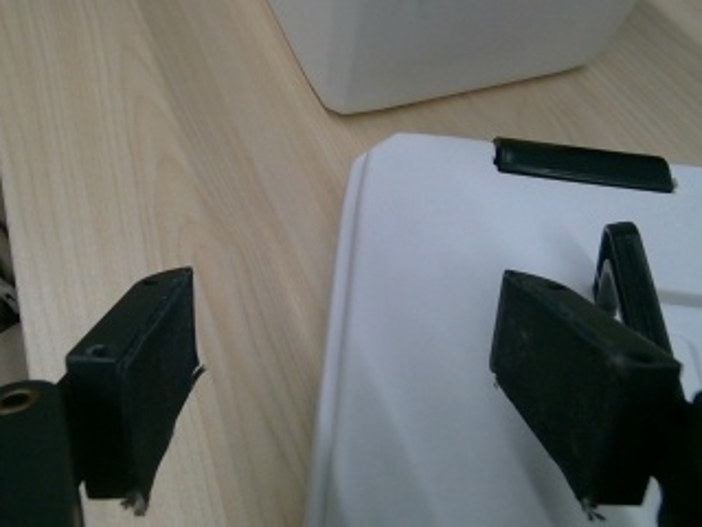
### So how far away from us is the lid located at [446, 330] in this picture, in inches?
6.0 in

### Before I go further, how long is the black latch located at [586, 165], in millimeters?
67 mm

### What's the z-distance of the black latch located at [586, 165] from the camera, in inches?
7.2 in

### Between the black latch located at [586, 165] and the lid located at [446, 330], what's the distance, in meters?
0.092 m

